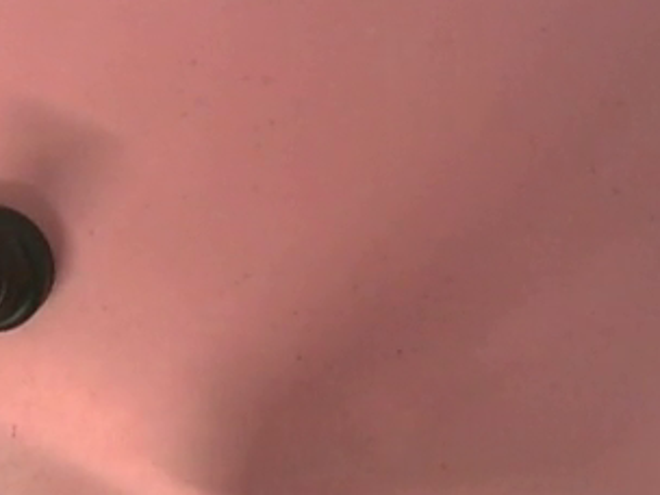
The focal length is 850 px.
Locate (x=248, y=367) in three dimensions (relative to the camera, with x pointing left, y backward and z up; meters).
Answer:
(0.010, -0.103, -0.015)

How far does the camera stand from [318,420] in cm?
10.3

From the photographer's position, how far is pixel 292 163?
98mm

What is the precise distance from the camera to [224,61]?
9.6 cm

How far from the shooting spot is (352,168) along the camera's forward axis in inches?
3.84

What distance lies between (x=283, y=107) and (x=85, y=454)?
0.051 m

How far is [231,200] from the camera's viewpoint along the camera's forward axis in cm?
9.9

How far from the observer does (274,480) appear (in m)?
0.105

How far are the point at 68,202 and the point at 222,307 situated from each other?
0.074 feet

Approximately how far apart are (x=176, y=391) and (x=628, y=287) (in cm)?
5.3

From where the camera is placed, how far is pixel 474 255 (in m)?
0.099

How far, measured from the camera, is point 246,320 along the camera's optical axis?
4.00 inches

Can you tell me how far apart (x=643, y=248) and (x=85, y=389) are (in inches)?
2.66

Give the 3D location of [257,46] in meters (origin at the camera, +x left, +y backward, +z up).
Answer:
(0.008, -0.096, 0.022)
